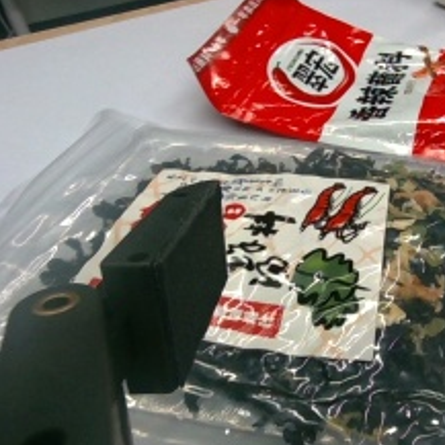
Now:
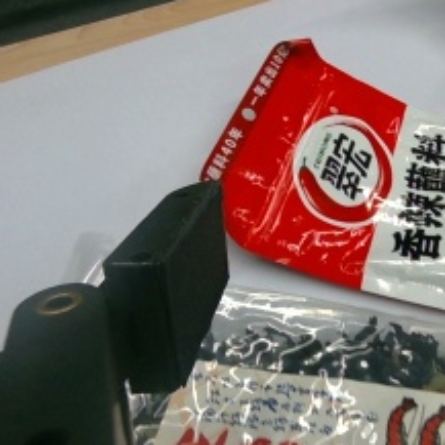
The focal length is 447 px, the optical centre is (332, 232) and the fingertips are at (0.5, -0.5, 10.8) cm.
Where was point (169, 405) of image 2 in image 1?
[146, 188]
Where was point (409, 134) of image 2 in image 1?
[373, 53]
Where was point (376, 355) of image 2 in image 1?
[318, 165]
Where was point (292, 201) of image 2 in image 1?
[265, 87]
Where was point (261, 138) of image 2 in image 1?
[241, 45]
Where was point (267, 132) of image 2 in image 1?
[247, 42]
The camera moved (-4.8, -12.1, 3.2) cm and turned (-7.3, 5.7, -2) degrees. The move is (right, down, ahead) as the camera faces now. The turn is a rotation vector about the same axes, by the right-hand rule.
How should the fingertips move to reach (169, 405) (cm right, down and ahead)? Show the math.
In image 1: (146, 188)
Lens distortion: small
Without the rotation = (146, 188) rotated by (7.3, -5.7, 2) degrees = (89, 118)
Parallax in y = 118 - 405 = -287 px
Pixels from centre = 118 - 232 = -114 px
Depth = (focal length * move down - pixels from centre * move ahead) / parallax = (447 * (-12.1) - (-114) * 3.2) / (-287) = (-5408.7 - (-364.8)) / (-287) = -5043.9 / (-287) = 17.6 cm
Right of the camera = (x - centre x) * depth / focal length = (169 - 332) * 17.6 / 447 = -6.4 cm
Down from the camera = (y - centre y) * depth / focal length = (405 - 232) * 17.6 / 447 = 6.8 cm
Offset = (right, down, depth) - fingertips = (-6.4, 6.8, 17.6) - (0.5, -0.5, 10.8) = (-6.9, 7.3, 6.8) cm
Between the fingers? no
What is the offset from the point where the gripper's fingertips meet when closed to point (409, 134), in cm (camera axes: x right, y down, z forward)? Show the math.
In image 1: (373, 53)
Lens distortion: small
Without the rotation = (373, 53) rotated by (7.3, -5.7, 2) degrees = (337, -15)
Parallax in y = -15 - 134 = -149 px
Pixels from centre = -15 - 232 = -247 px
Depth = (focal length * move down - pixels from centre * move ahead) / parallax = (447 * (-12.1) - (-247) * 3.2) / (-149) = (-5408.7 - (-790.4)) / (-149) = -4618.3 / (-149) = 31.0 cm
Right of the camera = (x - centre x) * depth / focal length = (409 - 332) * 31.0 / 447 = 5.3 cm
Down from the camera = (y - centre y) * depth / focal length = (134 - 232) * 31.0 / 447 = -6.8 cm
Offset = (right, down, depth) - fingertips = (5.3, -6.8, 31.0) - (0.5, -0.5, 10.8) = (4.8, -6.3, 20.2) cm
Between the fingers? no
